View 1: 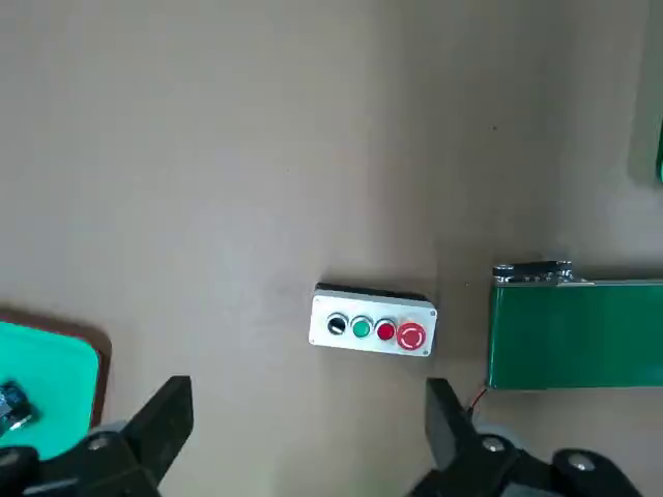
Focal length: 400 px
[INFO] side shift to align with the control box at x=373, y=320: Right 56 millimeters
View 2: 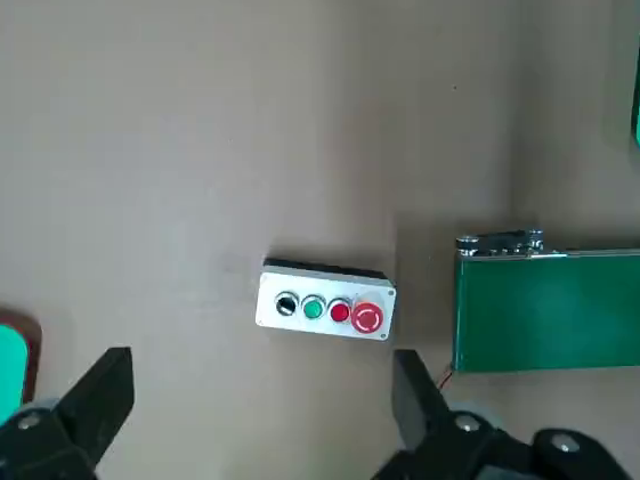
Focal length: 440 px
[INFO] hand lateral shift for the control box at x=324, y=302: Right 45 millimeters
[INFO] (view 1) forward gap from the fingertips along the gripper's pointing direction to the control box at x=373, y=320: 382 millimeters
